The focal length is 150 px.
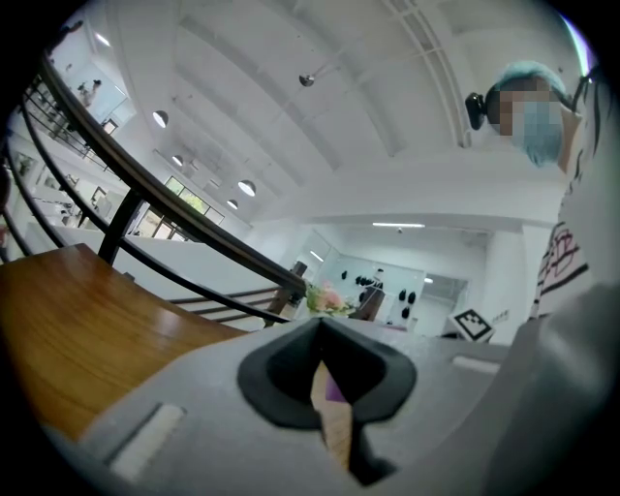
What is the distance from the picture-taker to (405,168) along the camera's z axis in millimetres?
2085

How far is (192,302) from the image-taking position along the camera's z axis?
4.409 feet

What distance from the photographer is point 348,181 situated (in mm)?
2858

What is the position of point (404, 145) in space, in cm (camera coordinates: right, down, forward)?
(184.0, -207.5, 233.9)

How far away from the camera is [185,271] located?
1363 mm

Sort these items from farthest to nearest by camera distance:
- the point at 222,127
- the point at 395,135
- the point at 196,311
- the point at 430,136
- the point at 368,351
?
the point at 222,127
the point at 395,135
the point at 430,136
the point at 196,311
the point at 368,351

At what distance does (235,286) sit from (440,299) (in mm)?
4838

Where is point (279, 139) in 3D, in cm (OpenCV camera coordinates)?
(-89.7, -282.6, 327.7)

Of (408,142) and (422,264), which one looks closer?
(408,142)

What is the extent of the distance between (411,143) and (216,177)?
5.897 meters

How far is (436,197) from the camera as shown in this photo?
1488 mm

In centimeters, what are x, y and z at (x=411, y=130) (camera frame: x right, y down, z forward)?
(181.4, -219.3, 198.6)

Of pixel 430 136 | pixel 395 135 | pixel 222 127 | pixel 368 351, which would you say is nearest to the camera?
pixel 368 351

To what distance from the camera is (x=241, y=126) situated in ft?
10.037

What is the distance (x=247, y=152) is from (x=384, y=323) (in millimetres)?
6095

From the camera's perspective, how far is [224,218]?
513.3 cm

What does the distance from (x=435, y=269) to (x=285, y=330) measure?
4.112 metres

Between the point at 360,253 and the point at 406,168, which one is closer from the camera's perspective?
the point at 406,168

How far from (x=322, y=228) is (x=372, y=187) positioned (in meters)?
2.258

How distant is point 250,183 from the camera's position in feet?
11.335

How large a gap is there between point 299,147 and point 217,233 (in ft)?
12.480

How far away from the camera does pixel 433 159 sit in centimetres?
179.7

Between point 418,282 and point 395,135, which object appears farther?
point 418,282
